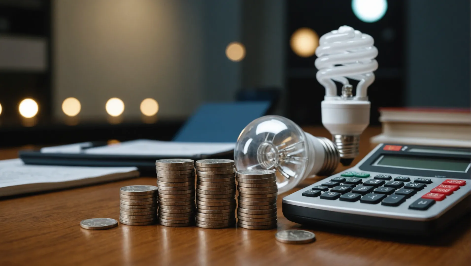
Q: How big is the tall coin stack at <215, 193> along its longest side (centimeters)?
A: 4 centimeters.
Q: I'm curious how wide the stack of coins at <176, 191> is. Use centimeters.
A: 2 centimeters.
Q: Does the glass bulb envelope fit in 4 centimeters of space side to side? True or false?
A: False.
